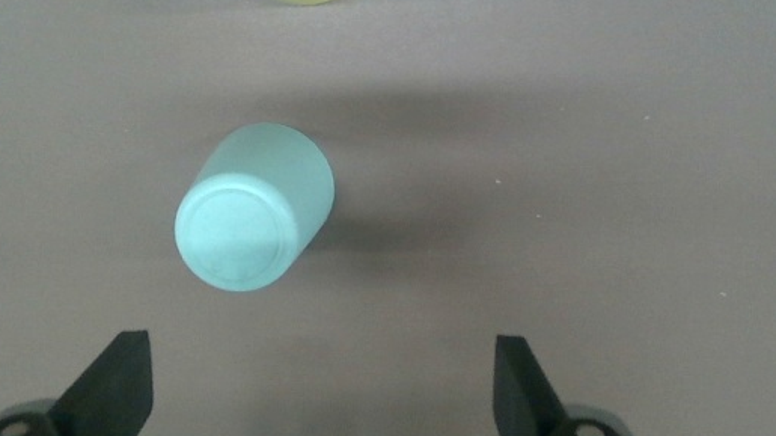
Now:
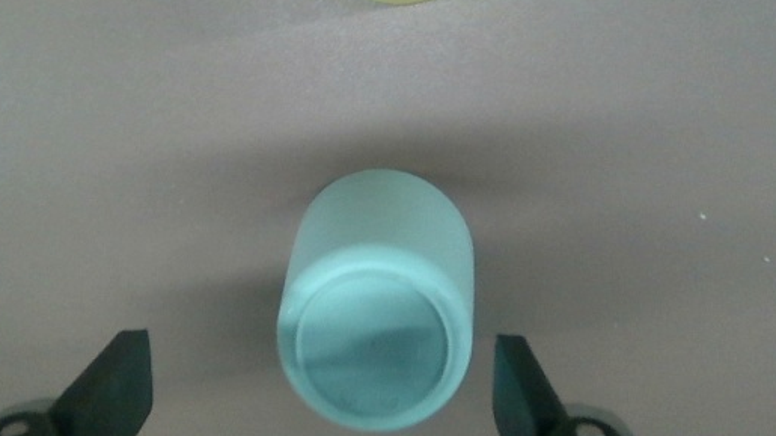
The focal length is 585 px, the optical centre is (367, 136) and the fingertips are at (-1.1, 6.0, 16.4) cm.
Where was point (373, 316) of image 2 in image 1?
[237, 218]
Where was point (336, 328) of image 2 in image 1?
[212, 223]
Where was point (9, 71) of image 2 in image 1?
[1, 19]
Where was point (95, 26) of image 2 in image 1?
out of view
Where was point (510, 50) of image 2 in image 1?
[374, 47]
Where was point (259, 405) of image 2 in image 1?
[172, 273]
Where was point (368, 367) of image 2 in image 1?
[230, 249]
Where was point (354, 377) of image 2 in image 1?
[221, 255]
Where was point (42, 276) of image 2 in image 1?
[19, 175]
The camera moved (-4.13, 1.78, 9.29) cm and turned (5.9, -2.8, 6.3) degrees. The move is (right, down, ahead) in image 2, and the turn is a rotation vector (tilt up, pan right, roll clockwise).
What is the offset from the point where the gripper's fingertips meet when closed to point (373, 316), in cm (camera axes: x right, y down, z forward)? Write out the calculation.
Match in image 1: (237, 218)
Lens distortion: small
Without the rotation = (237, 218) rotated by (-5.9, 2.8, -6.3) degrees = (277, 292)
Shift in x = 277 − 373 = -96 px
Pixels from centre = 277 − 367 = -90 px
Depth = (focal length × move right − pixels from centre × move ahead) / shift = (585 × (-4.13) − (-90) × 9.29) / (-96) = (-2416.05 − (-836.1)) / (-96) = -1579.95 / (-96) = 16.5 cm
Right of the camera = (x − centre x) × depth / focal length = (373 − 367) × 16.5 / 585 = 0.2 cm
Down from the camera = (y − centre y) × depth / focal length = (316 − 136) × 16.5 / 585 = 5.1 cm
Offset = (right, down, depth) − fingertips = (0.2, 5.1, 16.5) − (-1.1, 6.0, 16.4) = (1.3, -0.9, 0.1) cm
Would the fingertips close on that exact spot? yes
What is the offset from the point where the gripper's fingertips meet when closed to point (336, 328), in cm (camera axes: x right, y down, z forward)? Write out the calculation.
Match in image 1: (212, 223)
Lens distortion: small
Without the rotation = (212, 223) rotated by (-5.9, 2.8, -6.3) degrees = (253, 300)
Shift in x = 253 − 336 = -83 px
Pixels from centre = 253 − 367 = -114 px
Depth = (focal length × move right − pixels from centre × move ahead) / shift = (585 × (-4.13) − (-114) × 9.29) / (-83) = (-2416.05 − (-1059.06)) / (-83) = -1356.99 / (-83) = 16.3 cm
Right of the camera = (x − centre x) × depth / focal length = (336 − 367) × 16.3 / 585 = -0.9 cm
Down from the camera = (y − centre y) × depth / focal length = (328 − 136) × 16.3 / 585 = 5.3 cm
Offset = (right, down, depth) − fingertips = (-0.9, 5.3, 16.3) − (-1.1, 6.0, 16.4) = (0.2, -0.7, -0.1) cm
Would the fingertips close on that exact spot? yes
